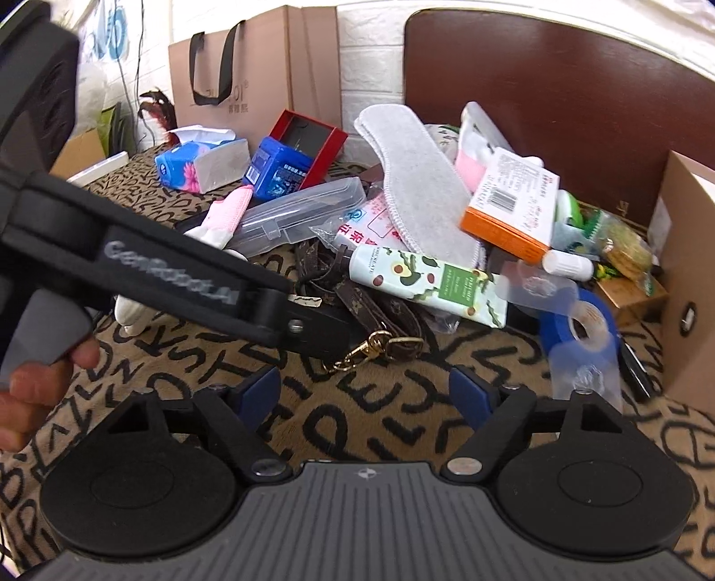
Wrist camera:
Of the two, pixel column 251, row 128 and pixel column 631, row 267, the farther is pixel column 251, row 128.
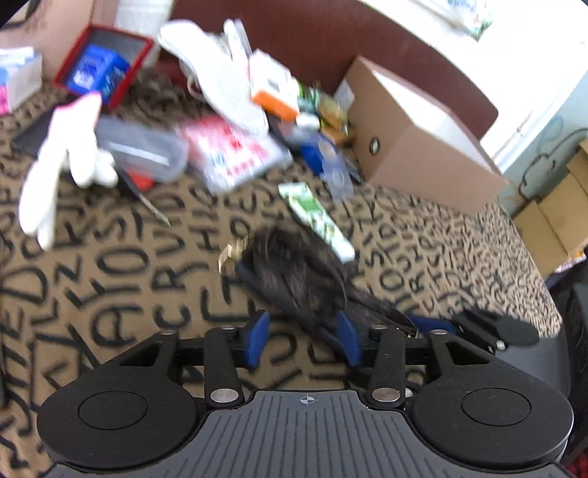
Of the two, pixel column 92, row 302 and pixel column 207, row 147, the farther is pixel column 207, row 147.
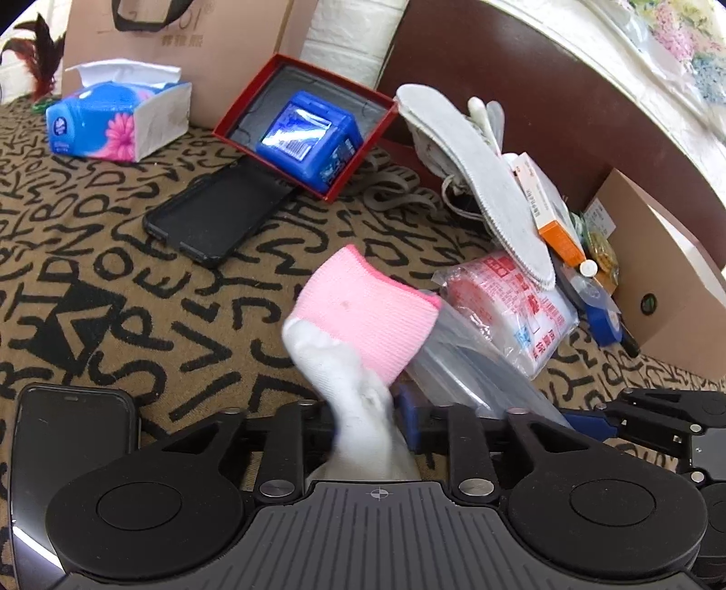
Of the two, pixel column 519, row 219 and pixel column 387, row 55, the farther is pixel column 387, row 55.
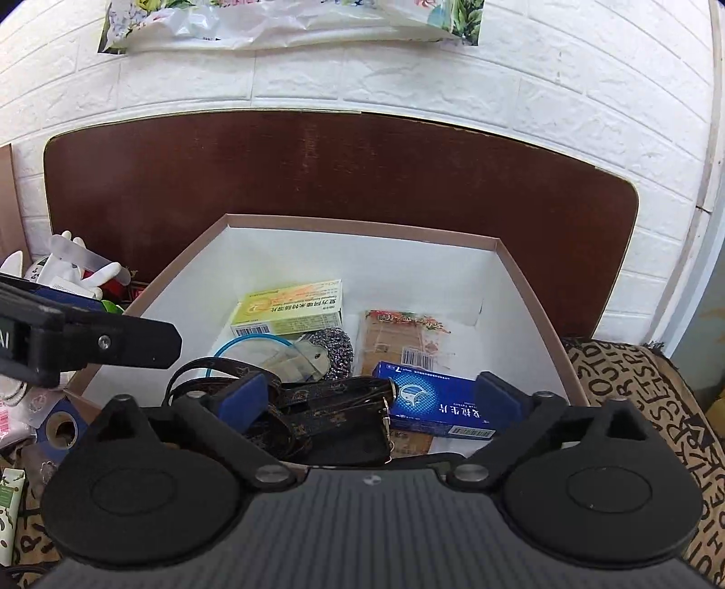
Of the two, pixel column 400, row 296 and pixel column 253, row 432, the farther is pixel column 400, row 296.
